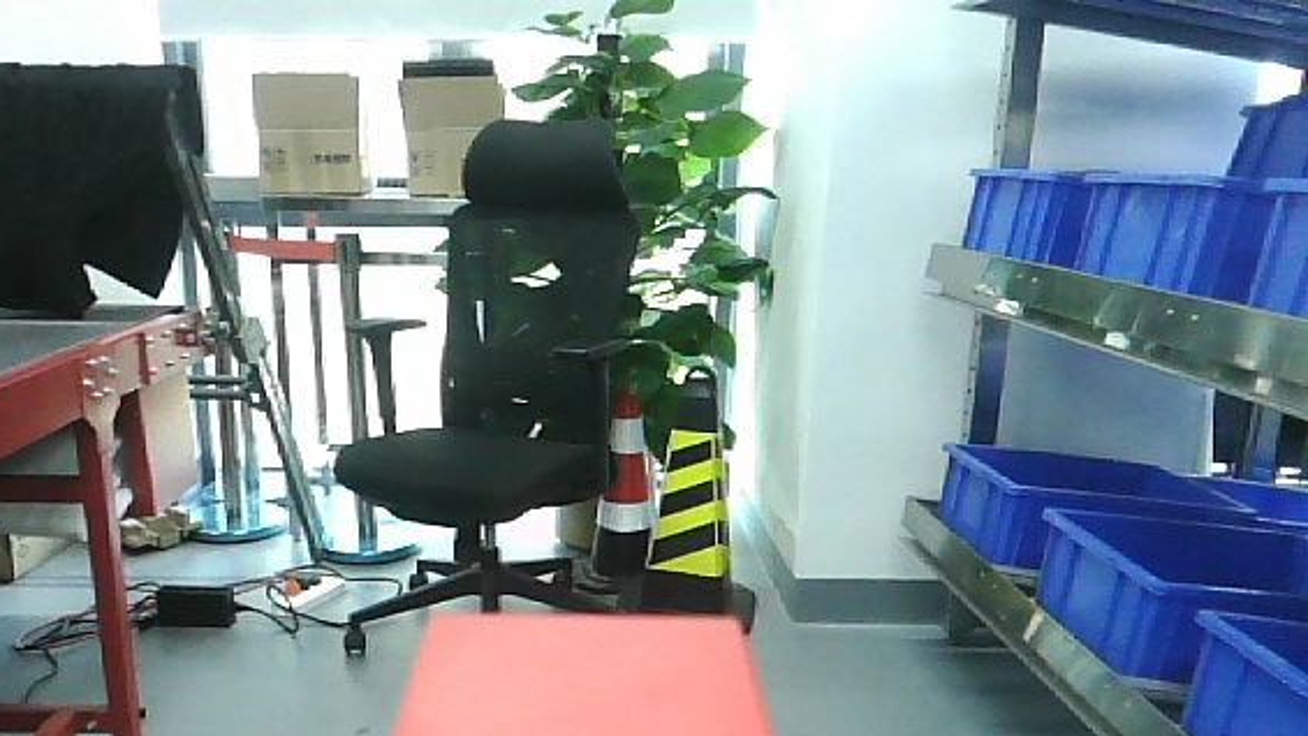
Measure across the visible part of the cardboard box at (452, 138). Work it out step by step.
Actual size ~ 29.5 cm
Endpoints: (452, 77), (452, 195)
Size in pixels = 195 - 77 = 118 px
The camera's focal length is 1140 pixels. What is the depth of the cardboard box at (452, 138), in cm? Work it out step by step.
Depth = focal length * actual size / size in pixels = 1140 * 29.5 / 118 = 285.0 cm
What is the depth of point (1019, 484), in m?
2.345
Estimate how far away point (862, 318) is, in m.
2.661
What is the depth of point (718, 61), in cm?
307.7
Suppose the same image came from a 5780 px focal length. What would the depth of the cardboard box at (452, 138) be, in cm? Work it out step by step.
Depth = focal length * actual size / size in pixels = 5780 * 29.5 / 118 = 1445.0 cm
